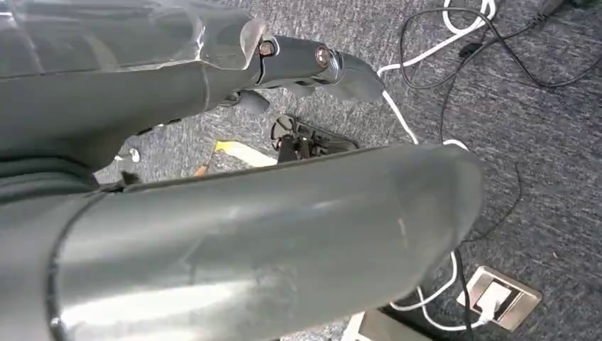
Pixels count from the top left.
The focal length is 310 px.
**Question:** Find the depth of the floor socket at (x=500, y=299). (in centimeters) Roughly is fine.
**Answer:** 65

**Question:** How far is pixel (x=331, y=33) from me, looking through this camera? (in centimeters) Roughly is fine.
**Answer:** 65

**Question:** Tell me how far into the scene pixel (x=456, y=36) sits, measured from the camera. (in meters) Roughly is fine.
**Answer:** 0.54

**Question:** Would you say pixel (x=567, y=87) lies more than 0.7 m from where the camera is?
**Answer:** No

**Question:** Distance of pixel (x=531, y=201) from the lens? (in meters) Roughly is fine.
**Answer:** 0.57

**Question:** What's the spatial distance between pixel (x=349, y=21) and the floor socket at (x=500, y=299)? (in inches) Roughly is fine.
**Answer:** 26

